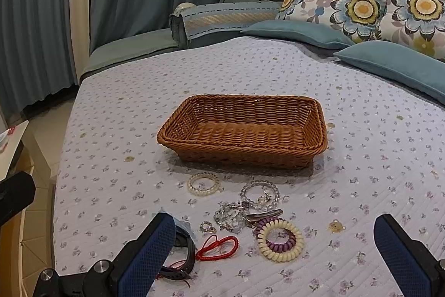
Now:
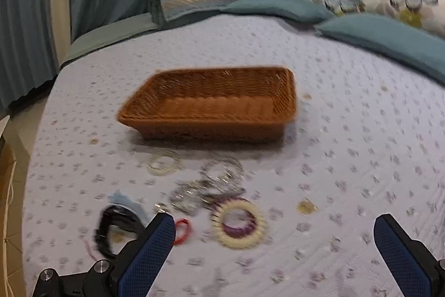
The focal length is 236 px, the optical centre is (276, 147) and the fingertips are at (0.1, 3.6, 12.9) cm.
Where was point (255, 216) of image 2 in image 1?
[294, 234]
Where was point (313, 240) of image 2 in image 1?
[343, 254]
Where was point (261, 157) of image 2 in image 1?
[294, 182]
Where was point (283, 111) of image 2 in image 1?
[313, 141]
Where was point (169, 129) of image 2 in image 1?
[209, 154]
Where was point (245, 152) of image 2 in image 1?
[279, 177]
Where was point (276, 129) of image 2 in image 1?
[306, 157]
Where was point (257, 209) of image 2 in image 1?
[295, 228]
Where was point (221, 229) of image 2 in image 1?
[265, 245]
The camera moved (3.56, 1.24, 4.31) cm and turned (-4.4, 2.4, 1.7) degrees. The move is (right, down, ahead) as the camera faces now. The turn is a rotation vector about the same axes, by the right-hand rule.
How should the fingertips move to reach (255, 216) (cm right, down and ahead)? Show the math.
Match in image 1: (294, 234)
Lens distortion: small
Corrected for the turn = (294, 234) rotated by (4.4, -2.4, -1.7) degrees = (286, 213)
Parallax in x = 286 - 255 = 31 px
Pixels from centre = 286 - 276 = 10 px
Depth = (focal length * move right - pixels from centre * move ahead) / parallax = (236 * 3.56 - 10 * 4.31) / 31 = (840.16 - 43.1) / 31 = 797.06 / 31 = 25.7 cm
Right of the camera: about -2.4 cm
Down from the camera: about 7.7 cm
From the fingertips = (right, down, depth) - fingertips = (-2.4, 7.7, 25.7) - (0.1, 3.6, 12.9) = (-2.5, 4.1, 12.8) cm
If I closed now, would that point be between the fingertips? no
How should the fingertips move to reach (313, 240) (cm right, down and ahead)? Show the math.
Match in image 1: (343, 254)
Lens distortion: too large to triangulate
Estimated depth: about 23.1 cm
Right of the camera: about 3.9 cm
Down from the camera: about 9.6 cm
From the fingertips = (right, down, depth) - fingertips = (3.9, 9.6, 23.1) - (0.1, 3.6, 12.9) = (3.8, 6.0, 10.2) cm
If I closed now, would that point be between the fingertips? no
